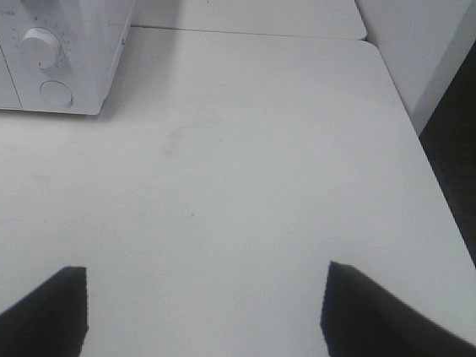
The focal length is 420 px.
Should a planner that only sees the right half of the picture be able to grasp the white microwave located at (30, 55)?
No.
Seen from the camera, to align the gripper with the round button located at (56, 93), should I move the gripper left or right?
Left.
